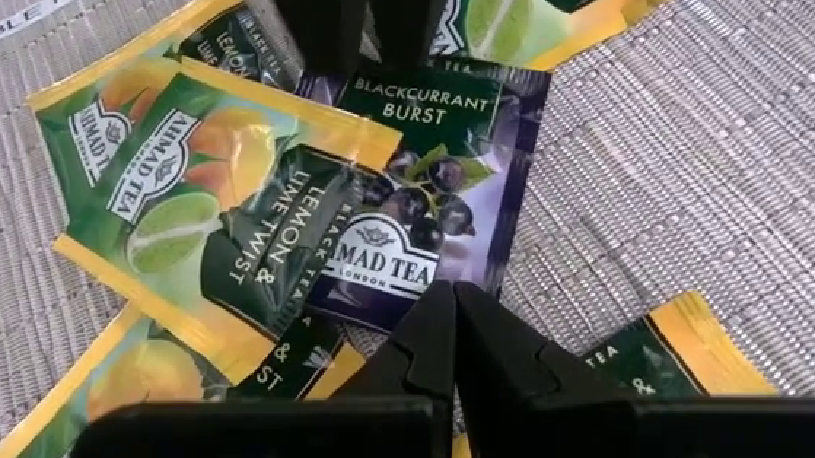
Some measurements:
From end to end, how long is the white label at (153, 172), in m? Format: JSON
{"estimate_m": 0.032}
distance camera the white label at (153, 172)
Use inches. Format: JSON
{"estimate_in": 4.8}
